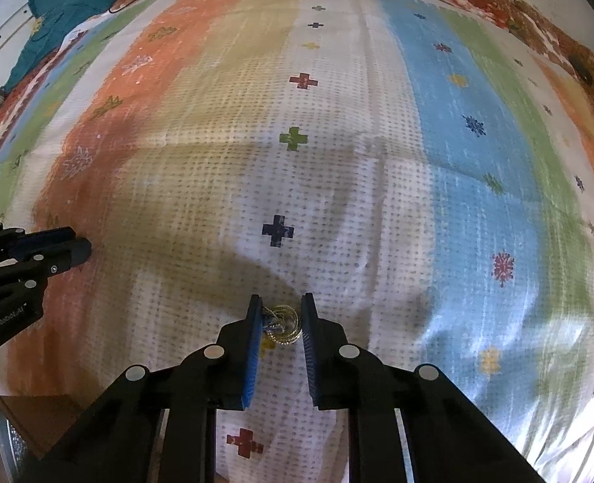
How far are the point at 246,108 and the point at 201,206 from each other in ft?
0.25

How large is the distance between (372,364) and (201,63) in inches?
9.97

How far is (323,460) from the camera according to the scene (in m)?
0.09

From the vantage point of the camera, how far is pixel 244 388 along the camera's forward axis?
6.7 cm

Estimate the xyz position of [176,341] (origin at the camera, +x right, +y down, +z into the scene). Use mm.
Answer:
(-63, 53, 117)

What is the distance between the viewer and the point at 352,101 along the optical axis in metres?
0.16

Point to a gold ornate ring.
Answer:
(284, 323)

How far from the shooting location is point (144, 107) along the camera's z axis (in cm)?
16.8

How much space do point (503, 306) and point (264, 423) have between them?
0.501 feet

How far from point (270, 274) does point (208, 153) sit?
0.277 feet

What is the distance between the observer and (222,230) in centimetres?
13.3

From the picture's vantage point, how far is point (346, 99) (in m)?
0.16

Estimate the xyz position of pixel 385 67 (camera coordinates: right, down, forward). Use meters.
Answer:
(0.076, -0.145, 0.172)

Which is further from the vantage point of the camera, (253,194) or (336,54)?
(336,54)

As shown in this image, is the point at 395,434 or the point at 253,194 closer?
the point at 395,434

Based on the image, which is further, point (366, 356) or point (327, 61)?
point (327, 61)

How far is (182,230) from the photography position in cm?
13.5

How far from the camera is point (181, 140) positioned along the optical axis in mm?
152
